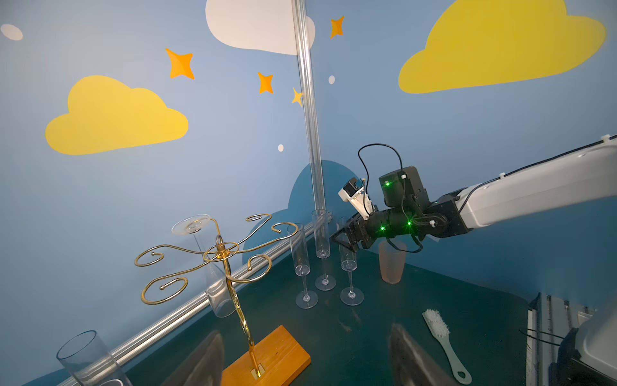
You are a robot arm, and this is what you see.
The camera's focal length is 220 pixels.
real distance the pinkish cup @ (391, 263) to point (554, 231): 37.5 cm
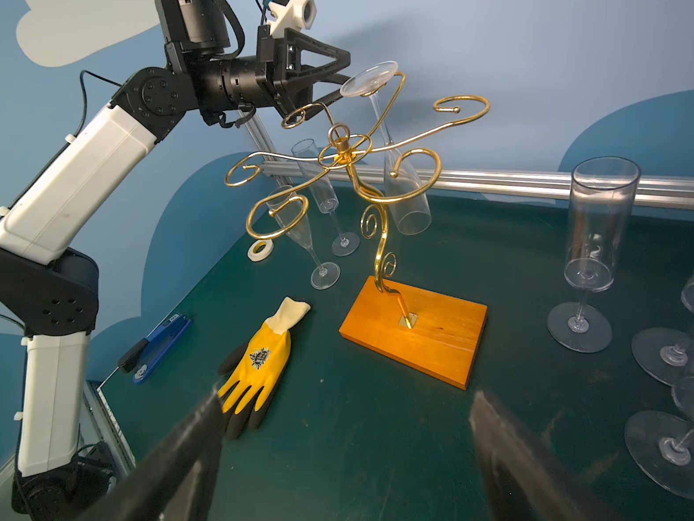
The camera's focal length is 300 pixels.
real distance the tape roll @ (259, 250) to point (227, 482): 49.8 cm
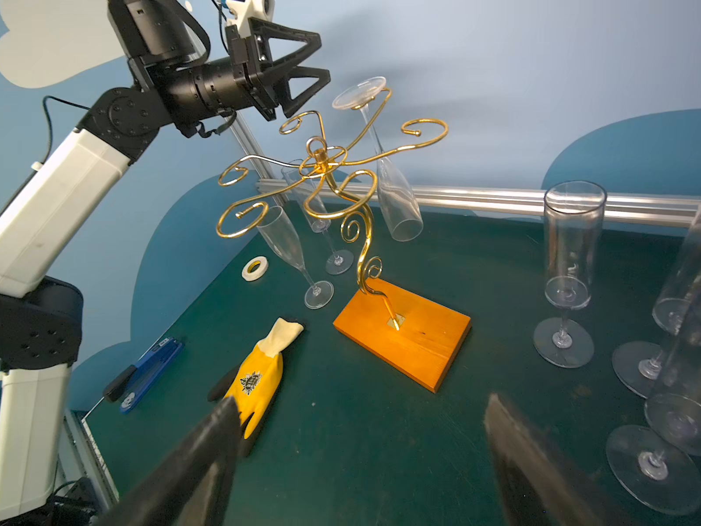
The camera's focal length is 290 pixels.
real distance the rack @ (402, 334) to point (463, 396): 12.0 cm
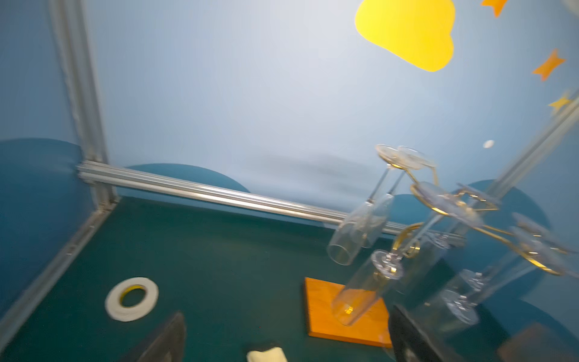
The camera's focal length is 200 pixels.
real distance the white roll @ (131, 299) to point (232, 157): 33.9 cm
